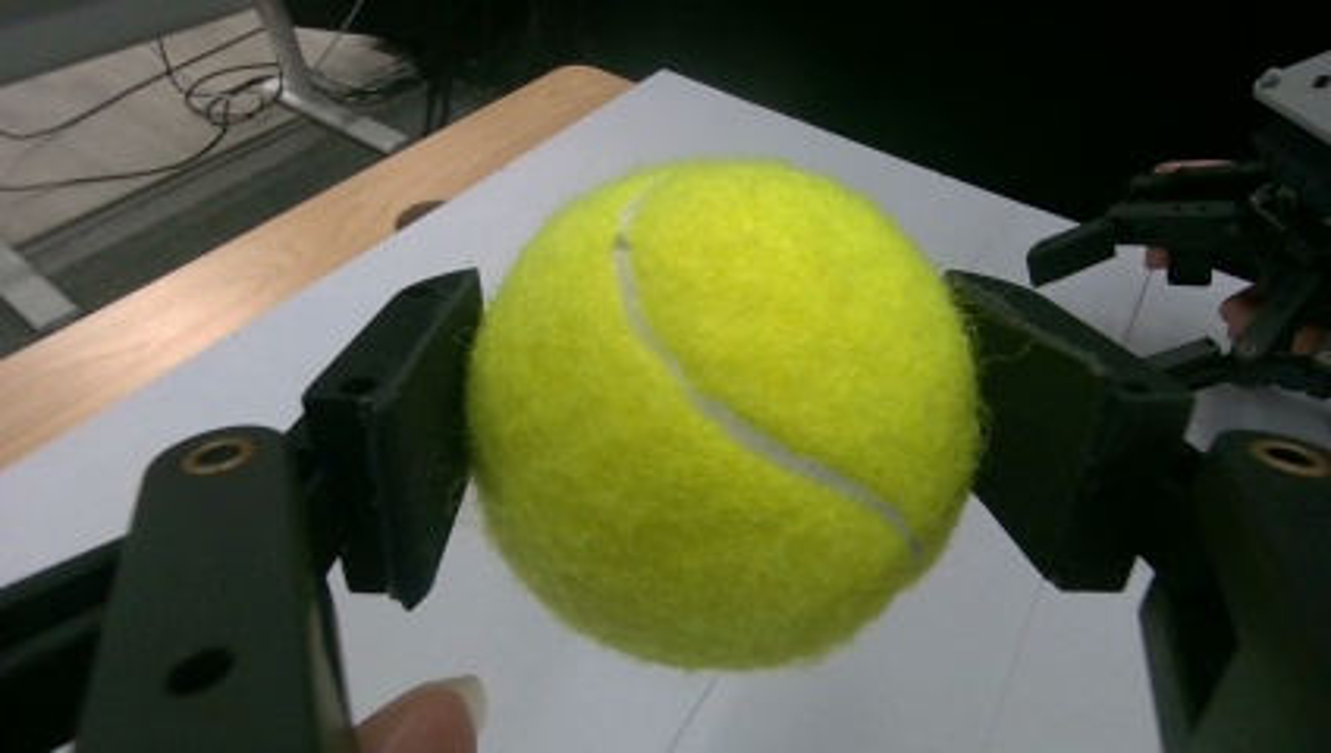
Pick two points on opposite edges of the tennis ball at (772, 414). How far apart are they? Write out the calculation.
Actual size ~ 6.7 cm
Edge pixels: (469, 414), (977, 414)
Apparent size = 977 - 469 = 508 px
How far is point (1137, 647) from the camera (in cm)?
27.0
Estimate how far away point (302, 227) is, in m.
0.456
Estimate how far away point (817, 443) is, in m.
0.075
